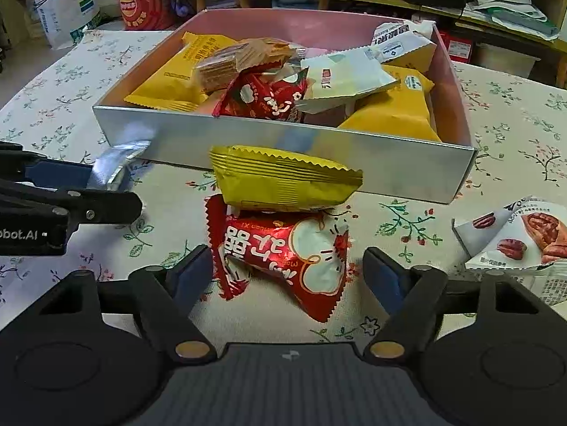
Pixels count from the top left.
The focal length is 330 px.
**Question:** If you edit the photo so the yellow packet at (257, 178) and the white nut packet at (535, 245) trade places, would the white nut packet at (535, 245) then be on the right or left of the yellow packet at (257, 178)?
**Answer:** left

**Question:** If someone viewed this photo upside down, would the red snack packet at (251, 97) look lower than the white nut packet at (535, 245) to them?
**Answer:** yes

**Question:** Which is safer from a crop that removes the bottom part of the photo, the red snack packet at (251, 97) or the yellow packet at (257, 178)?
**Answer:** the red snack packet

